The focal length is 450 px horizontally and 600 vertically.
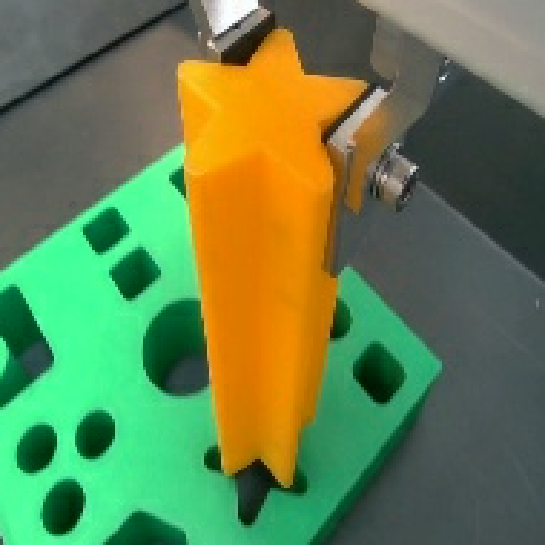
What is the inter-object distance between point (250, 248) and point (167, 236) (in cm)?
19.4

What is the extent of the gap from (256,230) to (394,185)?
3.8cm

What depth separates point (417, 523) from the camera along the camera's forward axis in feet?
0.898

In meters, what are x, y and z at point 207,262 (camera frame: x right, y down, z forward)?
(-0.018, -0.002, 0.126)

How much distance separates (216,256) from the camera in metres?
0.125

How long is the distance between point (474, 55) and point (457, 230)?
34.1 centimetres

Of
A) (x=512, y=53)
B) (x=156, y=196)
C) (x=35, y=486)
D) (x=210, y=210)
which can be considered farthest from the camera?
(x=156, y=196)

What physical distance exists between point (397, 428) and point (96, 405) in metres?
0.172

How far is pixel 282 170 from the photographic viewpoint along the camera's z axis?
0.111m

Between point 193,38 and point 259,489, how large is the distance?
413mm

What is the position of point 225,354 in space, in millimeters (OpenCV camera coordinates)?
(-16, 21, 152)

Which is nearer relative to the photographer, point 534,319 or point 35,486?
point 35,486

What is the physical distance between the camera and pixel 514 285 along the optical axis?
0.362 metres

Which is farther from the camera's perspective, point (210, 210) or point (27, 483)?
point (27, 483)

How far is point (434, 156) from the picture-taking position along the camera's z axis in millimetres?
396

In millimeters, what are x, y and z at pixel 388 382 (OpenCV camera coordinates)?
(74, 53, 286)

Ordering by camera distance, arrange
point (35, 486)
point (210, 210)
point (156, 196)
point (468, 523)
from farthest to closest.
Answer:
point (156, 196) → point (468, 523) → point (35, 486) → point (210, 210)

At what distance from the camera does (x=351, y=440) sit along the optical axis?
24.5 cm

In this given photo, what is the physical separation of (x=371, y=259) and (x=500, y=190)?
0.364 ft

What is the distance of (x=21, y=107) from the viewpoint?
1.493 feet

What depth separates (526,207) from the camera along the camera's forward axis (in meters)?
0.353

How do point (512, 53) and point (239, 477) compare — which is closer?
point (512, 53)

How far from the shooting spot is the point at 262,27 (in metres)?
0.140
